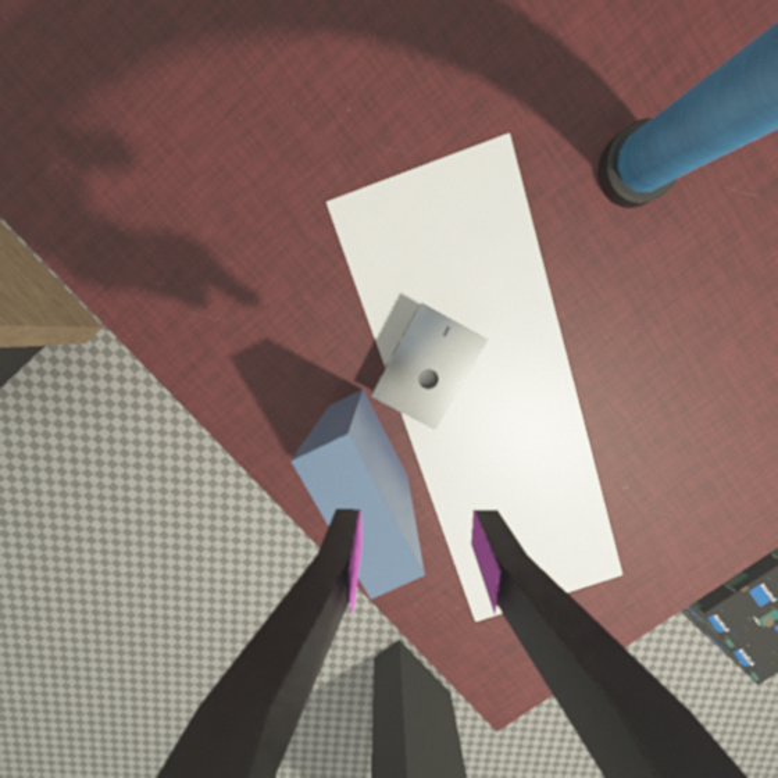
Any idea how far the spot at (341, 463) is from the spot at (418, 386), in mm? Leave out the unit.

174

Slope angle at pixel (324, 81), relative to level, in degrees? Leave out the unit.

0

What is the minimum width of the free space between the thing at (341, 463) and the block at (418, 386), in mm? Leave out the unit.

10

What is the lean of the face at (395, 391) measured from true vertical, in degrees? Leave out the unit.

90

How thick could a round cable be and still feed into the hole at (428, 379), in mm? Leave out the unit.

25

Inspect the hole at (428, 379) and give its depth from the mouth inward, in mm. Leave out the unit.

38

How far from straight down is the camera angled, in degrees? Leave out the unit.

10

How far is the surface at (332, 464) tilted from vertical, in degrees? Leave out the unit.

90

